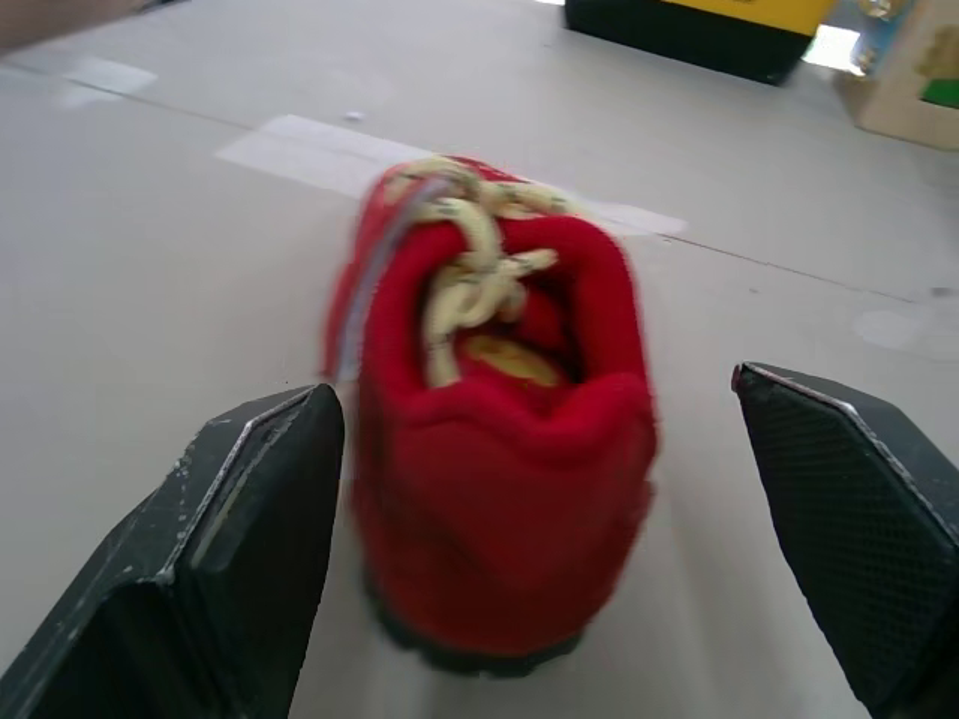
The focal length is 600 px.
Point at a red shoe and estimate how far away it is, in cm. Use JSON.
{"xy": [504, 448], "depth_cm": 8.2}
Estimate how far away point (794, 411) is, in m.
0.082
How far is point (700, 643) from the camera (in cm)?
11.6
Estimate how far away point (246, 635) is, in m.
0.061
